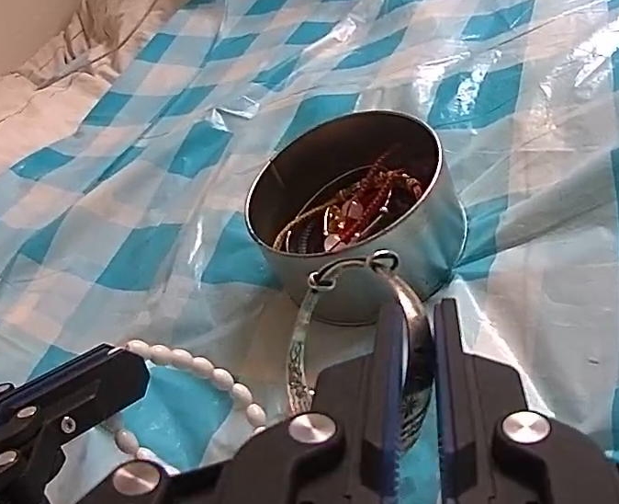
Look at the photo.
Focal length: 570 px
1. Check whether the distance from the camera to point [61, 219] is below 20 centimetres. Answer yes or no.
No
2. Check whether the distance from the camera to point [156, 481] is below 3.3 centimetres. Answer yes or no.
No
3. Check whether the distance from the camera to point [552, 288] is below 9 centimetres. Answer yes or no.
No
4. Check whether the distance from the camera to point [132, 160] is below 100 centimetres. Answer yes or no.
Yes
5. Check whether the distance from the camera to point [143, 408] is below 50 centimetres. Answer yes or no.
Yes
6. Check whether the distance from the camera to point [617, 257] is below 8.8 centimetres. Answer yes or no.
No
